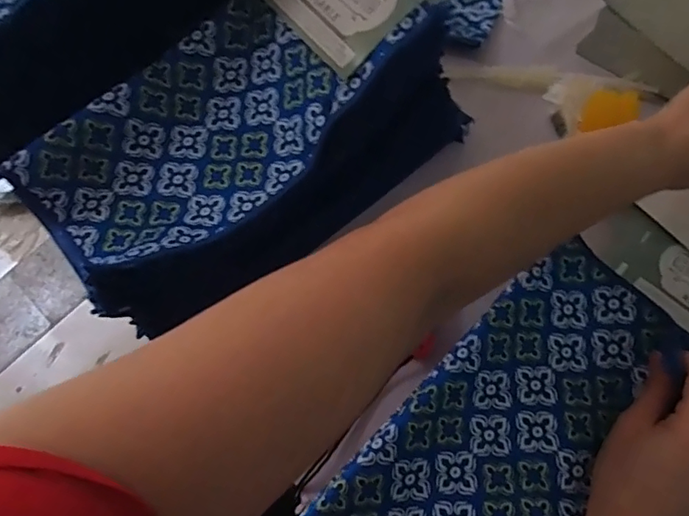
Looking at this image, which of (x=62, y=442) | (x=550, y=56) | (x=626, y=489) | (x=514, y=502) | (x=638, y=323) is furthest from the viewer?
(x=550, y=56)

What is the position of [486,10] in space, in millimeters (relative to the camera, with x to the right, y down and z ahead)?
(144, -248, 532)

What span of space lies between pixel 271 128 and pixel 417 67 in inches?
4.39

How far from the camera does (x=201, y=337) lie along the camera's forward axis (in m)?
0.185

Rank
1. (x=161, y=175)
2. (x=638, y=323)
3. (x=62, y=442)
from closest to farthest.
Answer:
1. (x=62, y=442)
2. (x=638, y=323)
3. (x=161, y=175)

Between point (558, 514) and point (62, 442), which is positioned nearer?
point (62, 442)

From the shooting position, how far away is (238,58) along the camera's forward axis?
401mm

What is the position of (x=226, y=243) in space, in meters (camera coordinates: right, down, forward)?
(-0.081, -0.009, 0.357)

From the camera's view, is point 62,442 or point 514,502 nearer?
point 62,442

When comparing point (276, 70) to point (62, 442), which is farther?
point (276, 70)

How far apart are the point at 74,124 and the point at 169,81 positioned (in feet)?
0.248

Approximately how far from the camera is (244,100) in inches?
15.49

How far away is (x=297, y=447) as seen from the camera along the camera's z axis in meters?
0.192

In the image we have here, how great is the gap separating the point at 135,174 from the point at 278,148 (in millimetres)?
107

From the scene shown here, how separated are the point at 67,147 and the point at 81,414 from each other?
0.262 meters

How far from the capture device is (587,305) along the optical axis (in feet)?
1.170

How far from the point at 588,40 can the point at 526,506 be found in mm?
423

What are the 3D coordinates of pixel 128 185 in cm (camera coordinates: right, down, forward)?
(-15.5, -5.1, 37.9)

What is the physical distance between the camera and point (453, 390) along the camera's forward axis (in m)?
0.328

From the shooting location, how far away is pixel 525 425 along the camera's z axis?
33.0 centimetres

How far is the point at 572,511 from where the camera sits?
12.18 inches

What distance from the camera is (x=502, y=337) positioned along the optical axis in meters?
0.344

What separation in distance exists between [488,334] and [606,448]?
0.334 feet
